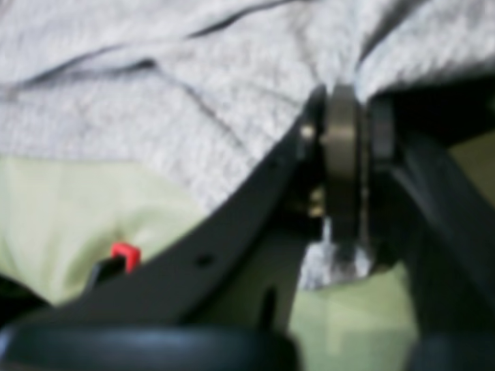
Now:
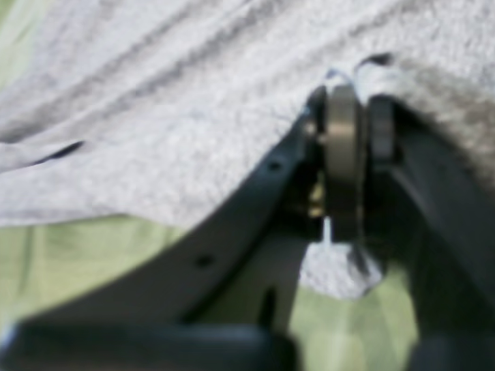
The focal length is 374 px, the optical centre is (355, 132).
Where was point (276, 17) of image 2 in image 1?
out of view
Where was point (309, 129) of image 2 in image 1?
on the gripper
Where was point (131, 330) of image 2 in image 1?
on the gripper
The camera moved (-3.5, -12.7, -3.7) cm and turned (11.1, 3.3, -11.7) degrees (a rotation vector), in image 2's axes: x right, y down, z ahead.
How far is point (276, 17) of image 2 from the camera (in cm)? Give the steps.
Same point in image 1: out of view, so can't triangulate
Depth ≈ 26.2 cm
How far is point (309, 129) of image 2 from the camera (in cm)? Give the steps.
Same point in image 1: it moves with the camera, so can't triangulate
Depth ≈ 9.5 cm
